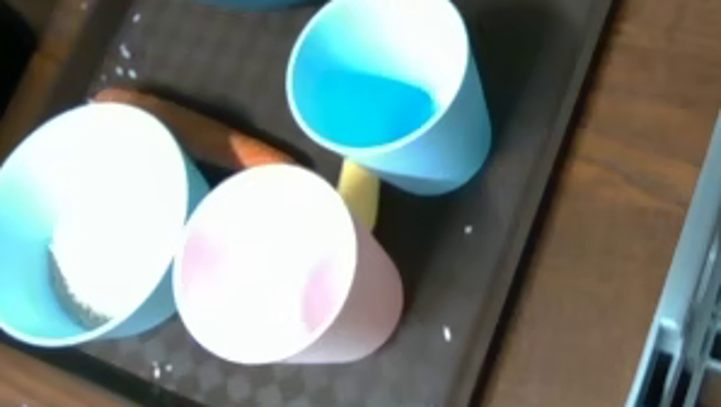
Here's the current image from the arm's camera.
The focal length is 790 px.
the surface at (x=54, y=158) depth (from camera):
43.1cm
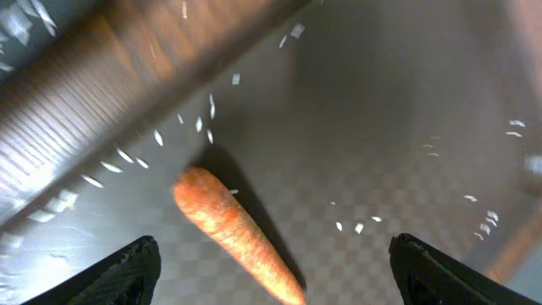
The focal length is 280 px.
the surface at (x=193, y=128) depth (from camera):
16.5cm
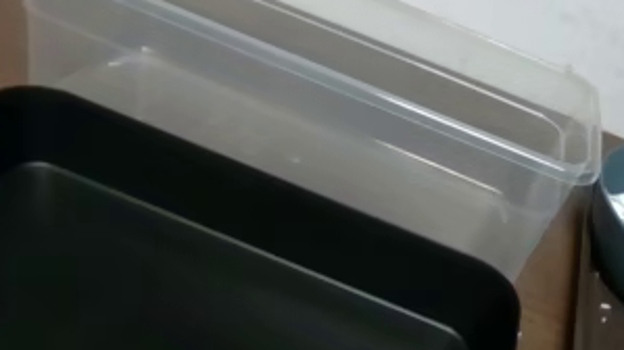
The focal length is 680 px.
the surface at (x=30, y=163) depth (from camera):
37.0cm
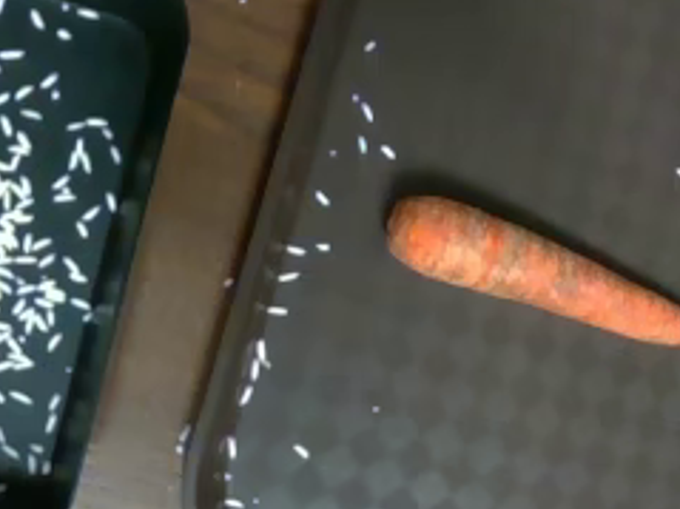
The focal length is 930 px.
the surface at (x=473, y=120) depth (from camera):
34.0cm
